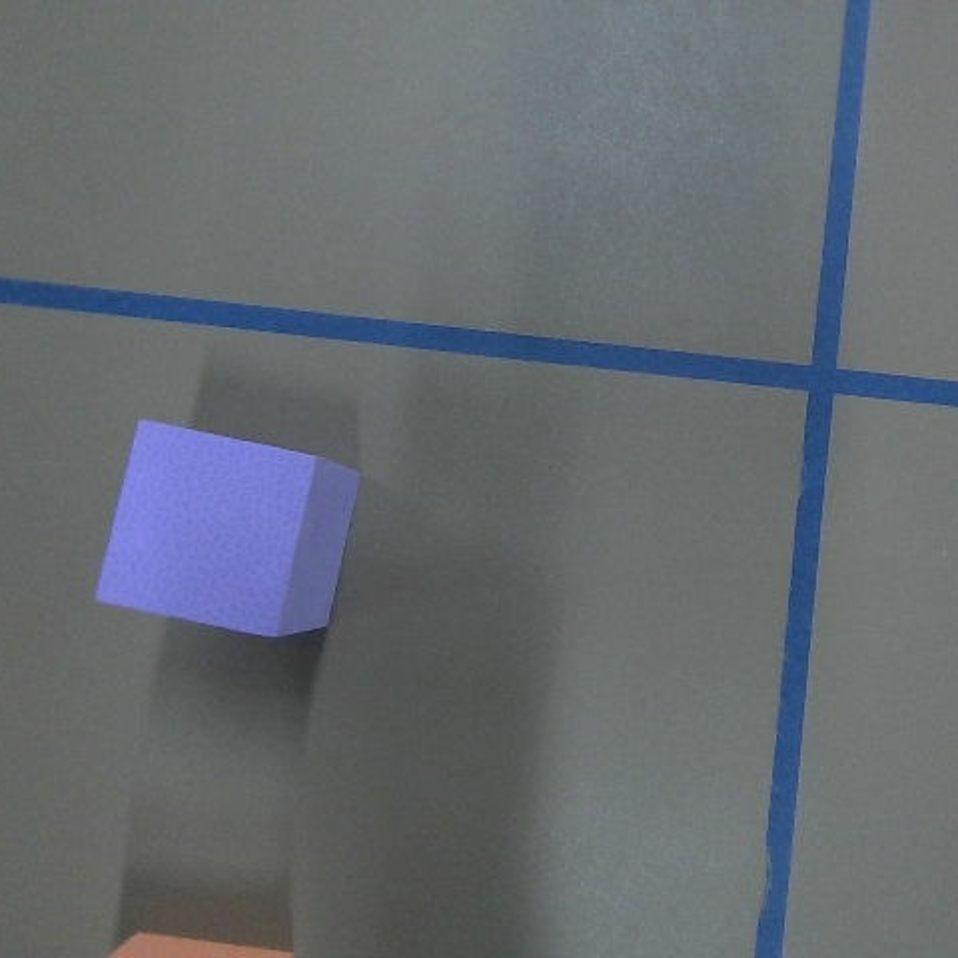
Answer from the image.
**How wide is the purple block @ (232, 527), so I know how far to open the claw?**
80 mm

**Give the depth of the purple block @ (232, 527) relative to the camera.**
298 mm

